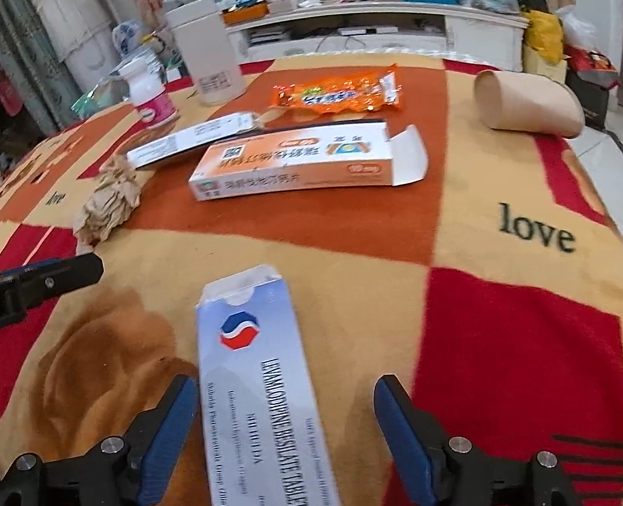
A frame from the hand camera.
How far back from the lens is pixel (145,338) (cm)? 16.0
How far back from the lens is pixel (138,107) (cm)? 36.4
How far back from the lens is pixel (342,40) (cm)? 142.4
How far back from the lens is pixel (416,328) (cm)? 13.7
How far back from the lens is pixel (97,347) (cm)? 16.1
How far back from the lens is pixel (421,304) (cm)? 14.5
